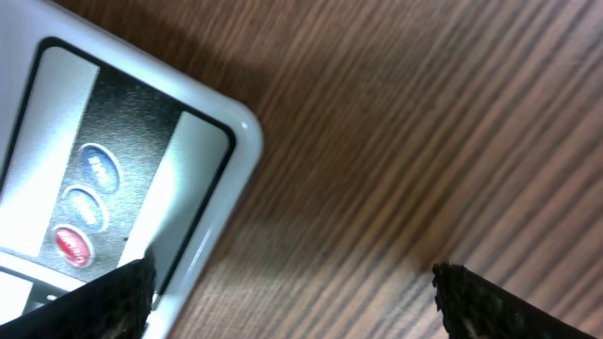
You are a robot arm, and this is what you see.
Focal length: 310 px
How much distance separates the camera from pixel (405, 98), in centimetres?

Around 9.3 centimetres.

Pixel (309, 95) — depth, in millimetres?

That's 96 millimetres.

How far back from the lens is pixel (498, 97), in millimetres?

About 91 millimetres.

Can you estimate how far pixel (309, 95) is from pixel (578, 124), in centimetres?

Roughly 8.1 centimetres in a straight line.

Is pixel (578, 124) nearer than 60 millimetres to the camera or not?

no

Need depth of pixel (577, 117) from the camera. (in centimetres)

Depth: 9.0 centimetres.

